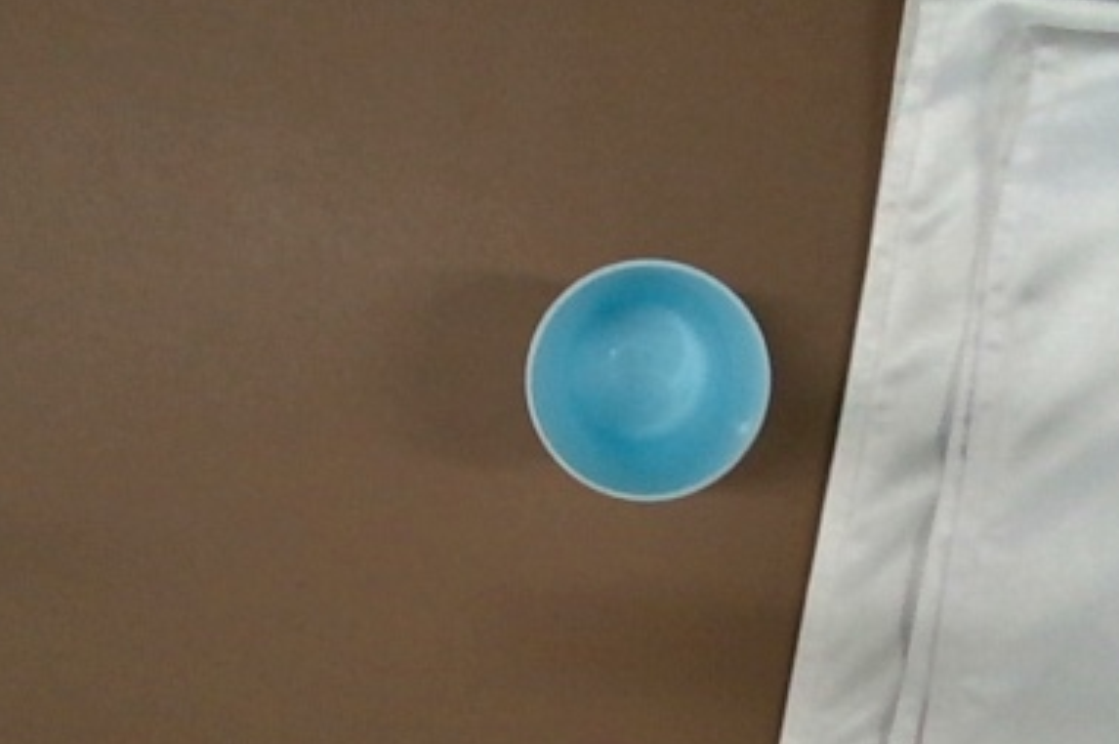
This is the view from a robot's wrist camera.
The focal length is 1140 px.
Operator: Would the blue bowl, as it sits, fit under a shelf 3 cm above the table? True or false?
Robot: false
